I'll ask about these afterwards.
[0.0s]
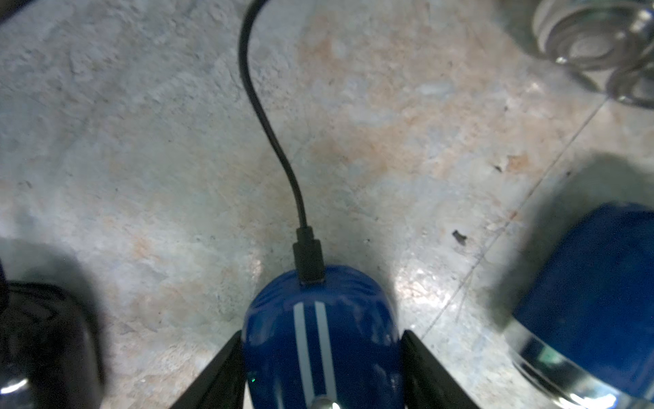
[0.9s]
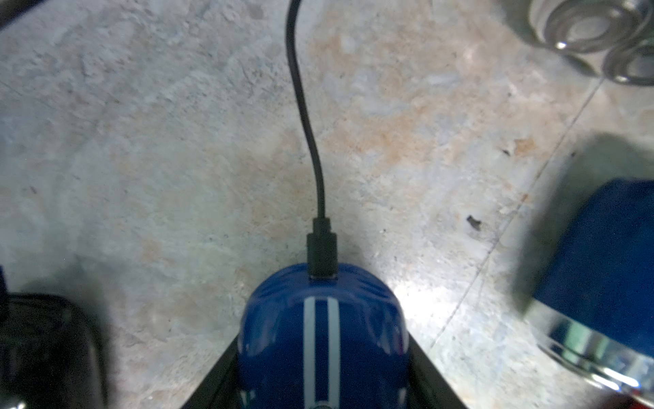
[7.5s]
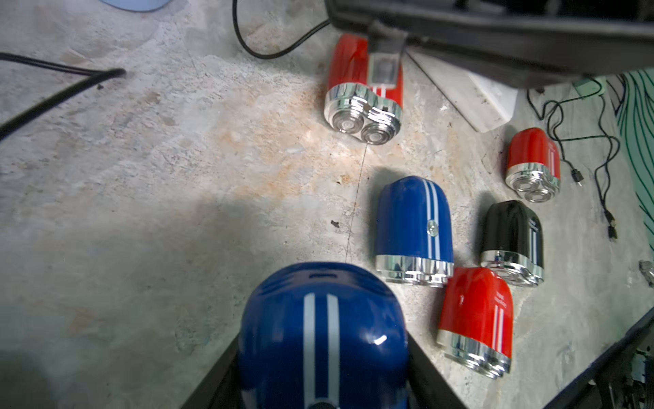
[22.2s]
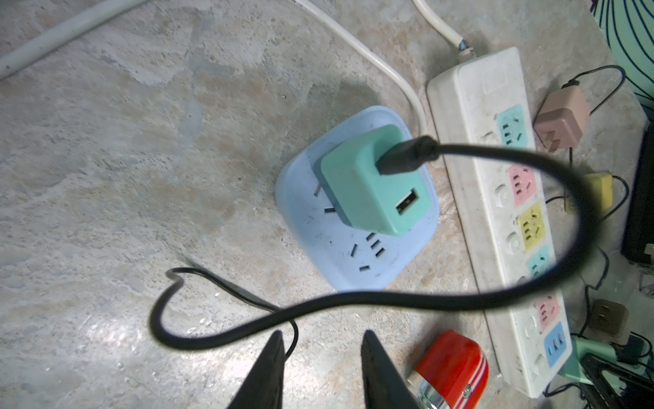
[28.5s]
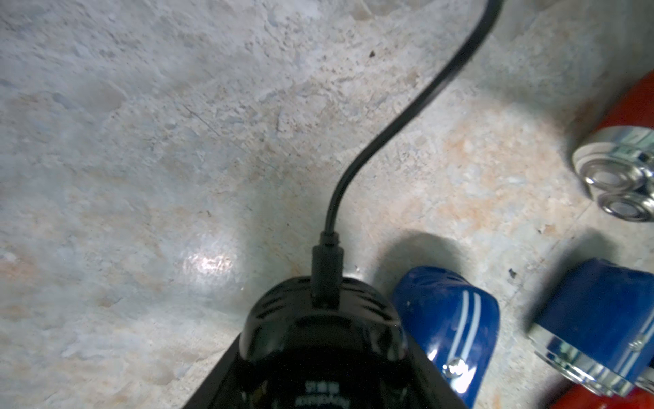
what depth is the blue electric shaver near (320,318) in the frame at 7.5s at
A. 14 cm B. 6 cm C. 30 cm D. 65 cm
B
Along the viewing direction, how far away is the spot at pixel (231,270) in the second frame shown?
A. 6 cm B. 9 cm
B
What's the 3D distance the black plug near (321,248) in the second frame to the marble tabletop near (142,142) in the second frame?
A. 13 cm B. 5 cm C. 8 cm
C
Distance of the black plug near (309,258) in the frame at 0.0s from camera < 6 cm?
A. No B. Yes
A
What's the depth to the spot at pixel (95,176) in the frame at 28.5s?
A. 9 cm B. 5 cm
A
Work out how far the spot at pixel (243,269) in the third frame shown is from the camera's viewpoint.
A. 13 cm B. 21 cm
A
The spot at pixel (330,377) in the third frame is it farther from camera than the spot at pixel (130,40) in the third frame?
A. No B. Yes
A
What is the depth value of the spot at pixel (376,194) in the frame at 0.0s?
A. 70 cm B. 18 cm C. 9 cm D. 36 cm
C
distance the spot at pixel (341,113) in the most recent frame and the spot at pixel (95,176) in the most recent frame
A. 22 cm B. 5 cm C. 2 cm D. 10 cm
D
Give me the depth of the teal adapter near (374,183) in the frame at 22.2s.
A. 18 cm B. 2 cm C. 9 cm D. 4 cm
C
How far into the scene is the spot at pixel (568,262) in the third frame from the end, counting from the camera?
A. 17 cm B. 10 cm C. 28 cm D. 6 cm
C
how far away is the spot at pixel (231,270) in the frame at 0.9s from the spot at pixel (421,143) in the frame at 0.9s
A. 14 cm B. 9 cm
B
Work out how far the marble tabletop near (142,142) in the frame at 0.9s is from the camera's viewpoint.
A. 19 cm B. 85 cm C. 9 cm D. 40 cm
C
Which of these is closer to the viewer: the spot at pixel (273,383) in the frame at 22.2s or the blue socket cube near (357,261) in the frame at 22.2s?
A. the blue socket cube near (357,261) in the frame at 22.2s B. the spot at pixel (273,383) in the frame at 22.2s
B
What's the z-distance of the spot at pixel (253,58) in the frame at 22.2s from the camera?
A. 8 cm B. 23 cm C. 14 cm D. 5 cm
C
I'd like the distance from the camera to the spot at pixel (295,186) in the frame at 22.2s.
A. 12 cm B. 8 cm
A
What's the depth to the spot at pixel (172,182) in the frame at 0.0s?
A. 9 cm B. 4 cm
A
